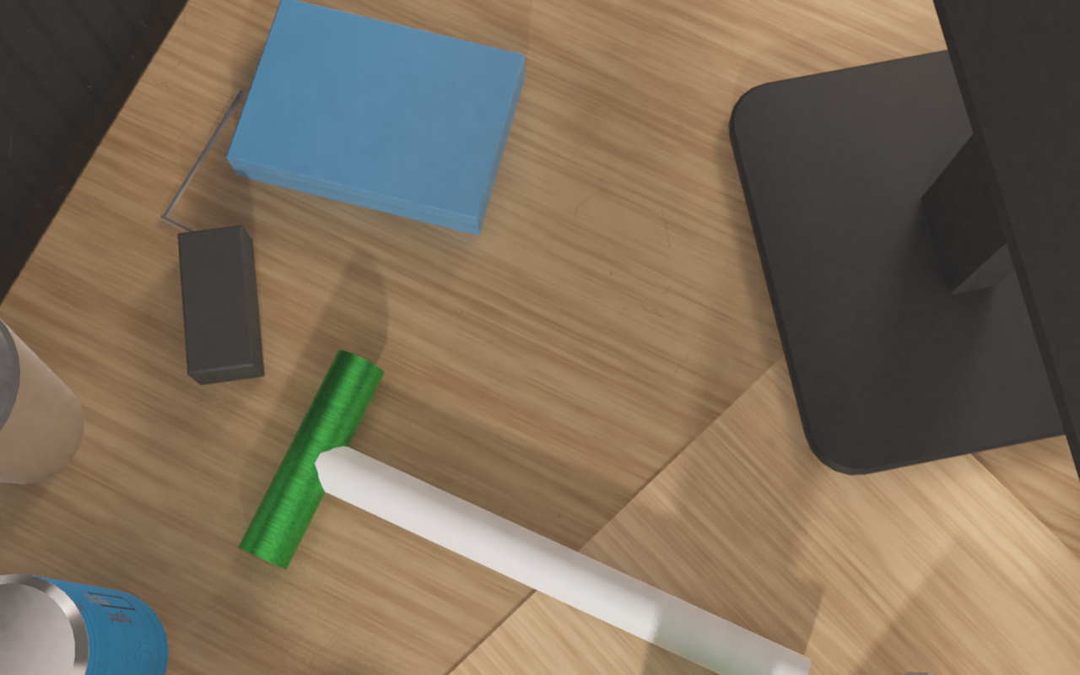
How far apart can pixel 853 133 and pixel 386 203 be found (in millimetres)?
255

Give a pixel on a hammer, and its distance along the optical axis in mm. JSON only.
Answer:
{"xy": [480, 535], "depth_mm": 615}

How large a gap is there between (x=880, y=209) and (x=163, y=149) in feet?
1.286

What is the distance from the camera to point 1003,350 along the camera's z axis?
654 mm

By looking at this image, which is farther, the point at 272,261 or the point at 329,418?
the point at 272,261

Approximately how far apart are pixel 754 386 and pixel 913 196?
0.135m

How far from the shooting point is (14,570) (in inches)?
25.15

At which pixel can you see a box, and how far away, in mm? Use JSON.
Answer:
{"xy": [378, 116], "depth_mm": 670}

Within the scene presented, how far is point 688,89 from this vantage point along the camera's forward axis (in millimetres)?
704

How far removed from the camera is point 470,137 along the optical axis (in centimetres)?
66.7

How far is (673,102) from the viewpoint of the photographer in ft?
2.303

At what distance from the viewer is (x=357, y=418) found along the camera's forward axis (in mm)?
638

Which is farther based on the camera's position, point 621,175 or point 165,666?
point 621,175

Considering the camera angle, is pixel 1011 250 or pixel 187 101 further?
pixel 187 101

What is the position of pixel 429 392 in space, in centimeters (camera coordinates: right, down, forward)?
(-5.8, 2.9, 66.1)

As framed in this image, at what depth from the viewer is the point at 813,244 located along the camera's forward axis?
0.668 metres

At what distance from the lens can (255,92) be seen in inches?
26.53

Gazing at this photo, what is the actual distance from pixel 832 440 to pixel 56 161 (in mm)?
454

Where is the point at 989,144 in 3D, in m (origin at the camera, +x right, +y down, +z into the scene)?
(0.197, -0.085, 0.554)
